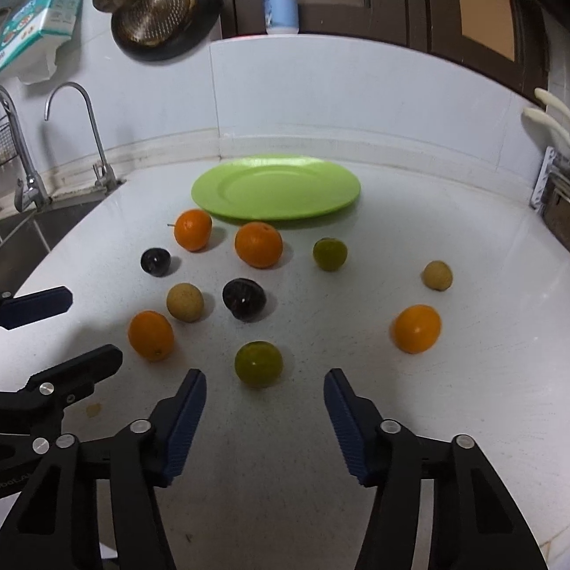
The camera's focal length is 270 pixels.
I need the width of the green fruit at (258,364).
roughly 2.8 centimeters

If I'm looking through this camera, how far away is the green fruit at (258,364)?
roughly 14.3 centimeters

